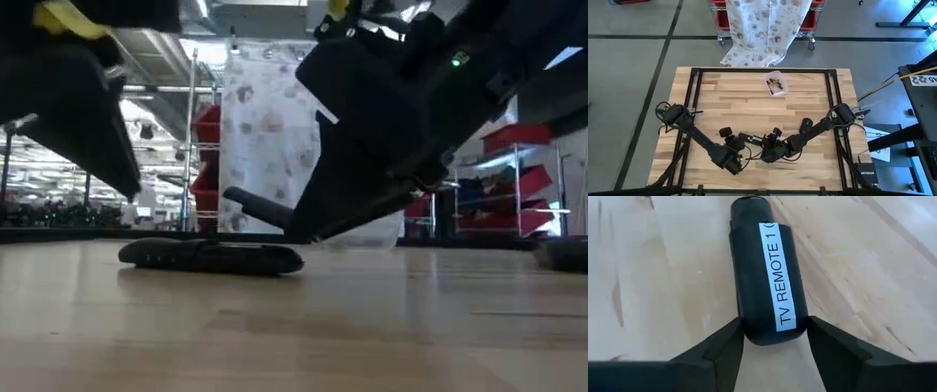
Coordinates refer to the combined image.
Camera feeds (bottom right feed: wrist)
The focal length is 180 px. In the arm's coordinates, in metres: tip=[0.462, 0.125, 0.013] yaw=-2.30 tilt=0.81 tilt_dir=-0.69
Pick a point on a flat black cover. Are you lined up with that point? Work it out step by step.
Flat black cover: pixel (768, 273)
Where the gripper would land if it went straight down: (778, 324)
Gap right in the picture ≈ -0.006 m
Gap up in the picture ≈ 0.023 m
Picture right, in the arm's axes = (cos(yaw), sin(yaw)) = (cos(-2.30), sin(-2.30)) = (-0.666, -0.746)
Picture up, in the arm's axes = (-sin(yaw), cos(yaw)) = (0.746, -0.666)
Move = gap right × picture right + gap up × picture up = -0.006 × (-0.666, -0.746) + 0.023 × (0.746, -0.666) = (0.021, -0.011) m
Target = tip + move = (0.462, 0.125) + (0.021, -0.011) = (0.483, 0.114) m
Length of the move = √(0.021² + (-0.011)²) = 0.024 m
Lined up (within 0.02 m)? 0.024 ≥ 0.02, so no
